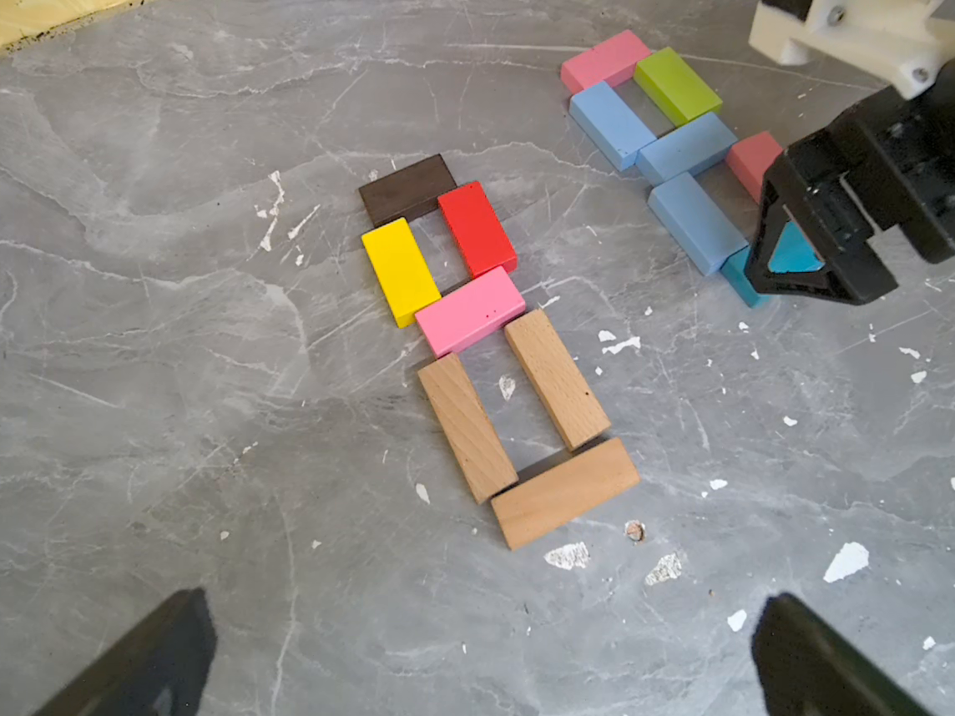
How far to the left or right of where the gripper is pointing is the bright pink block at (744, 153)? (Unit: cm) Right by 17.4cm
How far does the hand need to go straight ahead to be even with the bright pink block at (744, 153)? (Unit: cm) 30.0cm
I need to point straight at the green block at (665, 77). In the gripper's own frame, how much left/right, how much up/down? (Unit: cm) Right by 13.2cm, then up by 4.4cm
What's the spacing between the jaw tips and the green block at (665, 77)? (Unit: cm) 37.4cm
